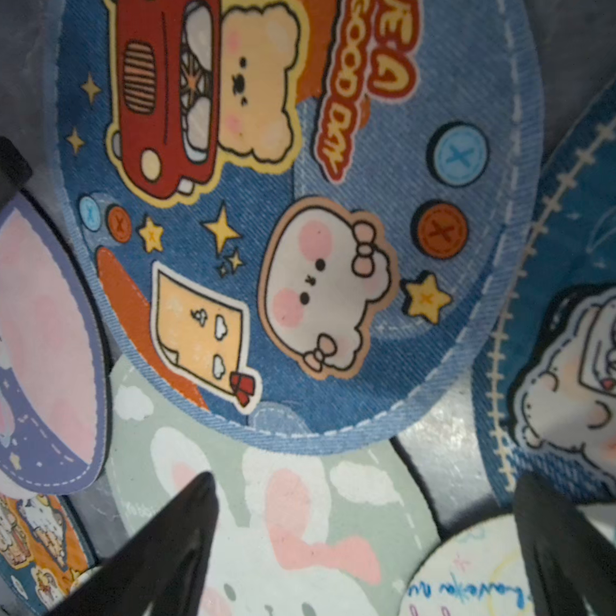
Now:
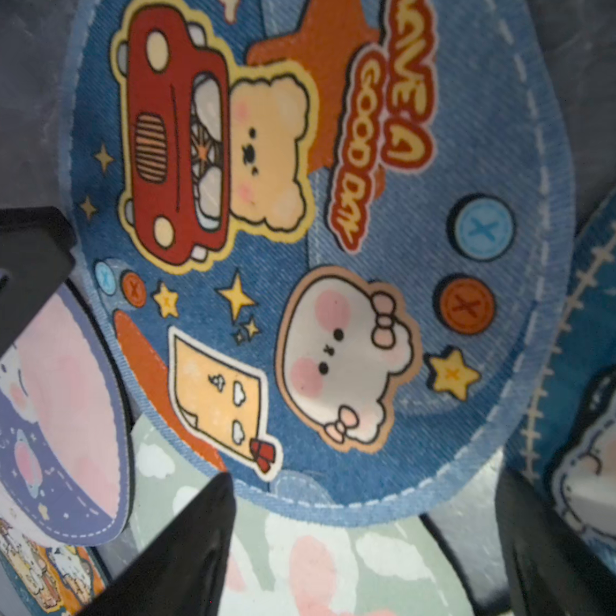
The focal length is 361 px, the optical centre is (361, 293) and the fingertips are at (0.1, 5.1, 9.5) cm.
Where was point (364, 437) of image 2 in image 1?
[341, 364]
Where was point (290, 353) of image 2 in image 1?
[273, 284]
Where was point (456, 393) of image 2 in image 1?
[429, 317]
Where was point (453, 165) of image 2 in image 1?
[434, 94]
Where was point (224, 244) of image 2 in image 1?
[211, 176]
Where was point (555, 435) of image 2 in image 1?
[518, 356]
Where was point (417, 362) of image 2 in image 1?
[394, 288]
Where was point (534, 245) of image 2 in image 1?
[505, 170]
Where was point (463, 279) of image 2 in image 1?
[439, 205]
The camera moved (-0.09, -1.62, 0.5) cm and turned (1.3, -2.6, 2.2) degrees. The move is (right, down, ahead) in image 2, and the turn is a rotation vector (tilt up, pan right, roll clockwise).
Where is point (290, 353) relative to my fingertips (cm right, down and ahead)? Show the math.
In image 1: (273, 284)
Lens distortion: small, but non-square pixels can throw off triangulation
Depth ≈ 11.3 cm
Right of the camera ≈ -2.2 cm
Down from the camera ≈ 1.7 cm
Offset = (right, down, depth) - fingertips = (-2.2, 1.7, 11.3) - (0.1, 5.1, 9.5) = (-2.3, -3.4, 1.8) cm
Between the fingers? no
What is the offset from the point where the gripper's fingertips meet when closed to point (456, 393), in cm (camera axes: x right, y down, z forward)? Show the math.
In image 1: (429, 317)
Lens distortion: small
Without the rotation = (429, 317) rotated by (-1.3, 2.6, -2.2) degrees = (447, 323)
Disparity in y = 323 - 393 = -70 px
Pixels from centre = 323 - 293 = 30 px
Depth = (focal length * move down - pixels from centre * move ahead) / disparity = (361 * (-1.62) - 30 * 0.5) / (-70) = (-584.82 - 15) / (-70) = -599.82 / (-70) = 8.6 cm
Right of the camera ≈ 2.3 cm
Down from the camera ≈ 2.2 cm
Offset = (right, down, depth) - fingertips = (2.3, 2.2, 8.6) - (0.1, 5.1, 9.5) = (2.2, -2.9, -0.9) cm
Between the fingers? no
